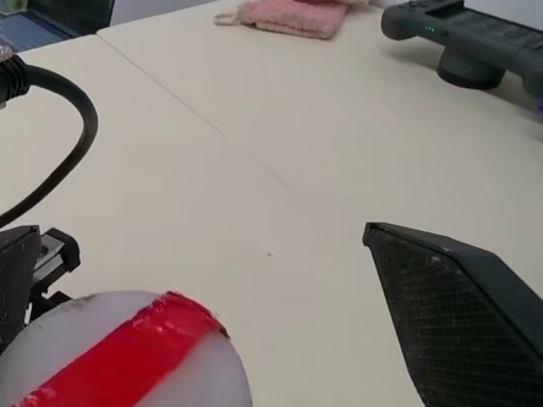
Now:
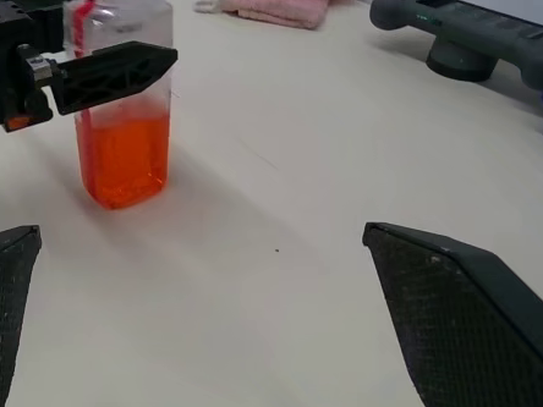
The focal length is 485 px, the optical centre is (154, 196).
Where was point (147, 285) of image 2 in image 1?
[155, 285]
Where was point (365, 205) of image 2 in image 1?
[357, 214]
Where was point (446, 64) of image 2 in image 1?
[455, 73]
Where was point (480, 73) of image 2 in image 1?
[487, 82]
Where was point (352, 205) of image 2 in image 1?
[345, 214]
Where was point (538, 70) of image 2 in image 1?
[540, 80]
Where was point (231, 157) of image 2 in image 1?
[238, 169]
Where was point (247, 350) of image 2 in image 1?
[237, 341]
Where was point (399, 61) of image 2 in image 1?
[410, 70]
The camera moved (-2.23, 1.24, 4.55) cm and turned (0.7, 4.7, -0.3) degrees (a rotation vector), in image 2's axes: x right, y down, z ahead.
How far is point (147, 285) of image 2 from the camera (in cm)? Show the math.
In image 1: (155, 285)
Lens distortion: small
Corrected for the turn = (155, 285) rotated by (-0.7, -4.7, 0.3) degrees = (115, 291)
Disparity in x = 115 − 147 = -32 px
Pixels from centre = 115 − 154 = -39 px
Depth = (focal length × move right − pixels from centre × move ahead) / disparity = (485 × (-2.23) − (-39) × 4.55) / (-32) = (-1081.55 − (-177.45)) / (-32) = -904.1 / (-32) = 28.3 cm
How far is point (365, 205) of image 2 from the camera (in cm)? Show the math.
In image 1: (357, 214)
Lens distortion: small
Corrected for the turn = (357, 214) rotated by (-0.7, -4.7, 0.3) degrees = (312, 220)
Disparity in x = 312 − 365 = -53 px
Pixels from centre = 312 − 154 = 158 px
Depth = (focal length × move right − pixels from centre × move ahead) / disparity = (485 × (-2.23) − 158 × 4.55) / (-53) = (-1081.55 − 718.9) / (-53) = -1800.45 / (-53) = 34.0 cm
